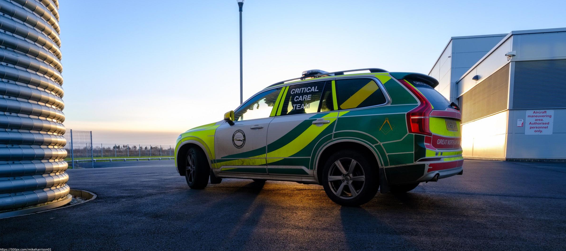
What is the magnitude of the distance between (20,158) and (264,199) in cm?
308

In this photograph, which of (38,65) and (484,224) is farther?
(38,65)

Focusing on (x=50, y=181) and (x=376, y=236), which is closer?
(x=376, y=236)

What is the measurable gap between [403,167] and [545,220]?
153 cm

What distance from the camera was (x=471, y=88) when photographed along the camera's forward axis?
28.1 m

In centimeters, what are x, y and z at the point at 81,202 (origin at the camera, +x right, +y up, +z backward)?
(-292, -112, -512)

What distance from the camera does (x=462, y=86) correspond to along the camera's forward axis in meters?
31.4

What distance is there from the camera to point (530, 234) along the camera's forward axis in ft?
10.3

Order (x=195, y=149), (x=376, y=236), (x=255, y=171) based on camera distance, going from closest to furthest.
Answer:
(x=376, y=236), (x=255, y=171), (x=195, y=149)

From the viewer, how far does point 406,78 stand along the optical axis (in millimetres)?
4512

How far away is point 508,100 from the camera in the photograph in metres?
19.9

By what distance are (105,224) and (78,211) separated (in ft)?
3.30

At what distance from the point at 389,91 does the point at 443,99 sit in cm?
94

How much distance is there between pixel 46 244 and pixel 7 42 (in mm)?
2495

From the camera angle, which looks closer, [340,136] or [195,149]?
[340,136]

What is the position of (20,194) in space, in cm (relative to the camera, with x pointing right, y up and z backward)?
(-307, -81, -414)

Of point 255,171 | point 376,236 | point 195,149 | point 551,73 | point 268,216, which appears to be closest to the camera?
point 376,236

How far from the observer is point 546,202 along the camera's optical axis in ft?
16.3

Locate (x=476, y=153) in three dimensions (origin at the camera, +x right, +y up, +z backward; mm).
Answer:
(14775, -2142, -26756)

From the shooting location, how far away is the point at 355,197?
437 centimetres

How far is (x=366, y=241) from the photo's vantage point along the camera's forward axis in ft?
9.70

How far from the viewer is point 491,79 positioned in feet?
75.8

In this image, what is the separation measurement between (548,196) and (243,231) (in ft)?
16.5
